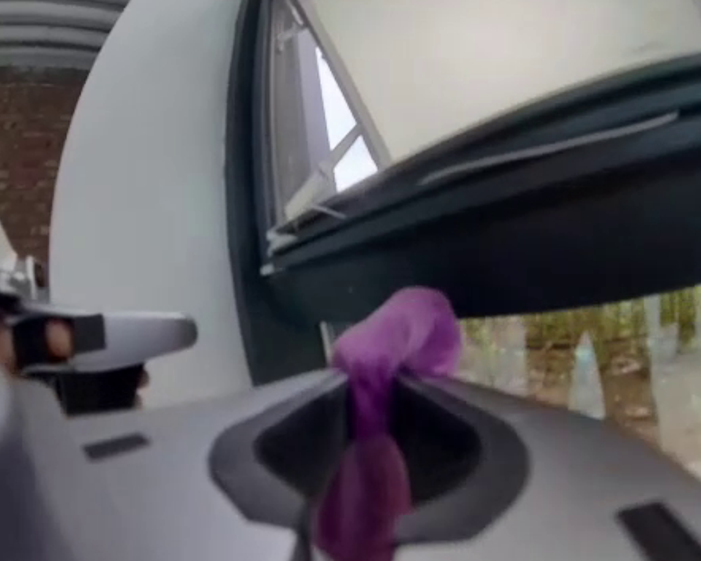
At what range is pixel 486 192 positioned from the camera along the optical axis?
0.116 metres

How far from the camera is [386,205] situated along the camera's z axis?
0.166 m

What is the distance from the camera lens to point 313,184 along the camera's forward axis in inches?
15.04

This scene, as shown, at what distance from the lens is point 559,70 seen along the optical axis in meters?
0.221

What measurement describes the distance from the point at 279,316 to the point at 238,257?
10.2 centimetres

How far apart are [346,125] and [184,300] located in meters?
0.476

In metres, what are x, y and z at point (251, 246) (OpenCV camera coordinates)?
(-0.140, -0.046, 0.323)

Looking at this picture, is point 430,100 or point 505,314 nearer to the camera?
point 505,314

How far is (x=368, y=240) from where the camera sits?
0.601 feet

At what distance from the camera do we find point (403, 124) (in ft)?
1.474

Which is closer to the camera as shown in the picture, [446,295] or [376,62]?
[446,295]

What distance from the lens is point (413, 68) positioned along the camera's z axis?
37.3cm

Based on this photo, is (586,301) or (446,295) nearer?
(586,301)

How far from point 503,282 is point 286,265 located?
0.731 ft

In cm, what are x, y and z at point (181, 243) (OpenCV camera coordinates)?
(-23.4, -4.7, 29.4)

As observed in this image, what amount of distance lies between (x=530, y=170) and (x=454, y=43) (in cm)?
45.0

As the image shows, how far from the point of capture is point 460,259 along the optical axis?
0.151m
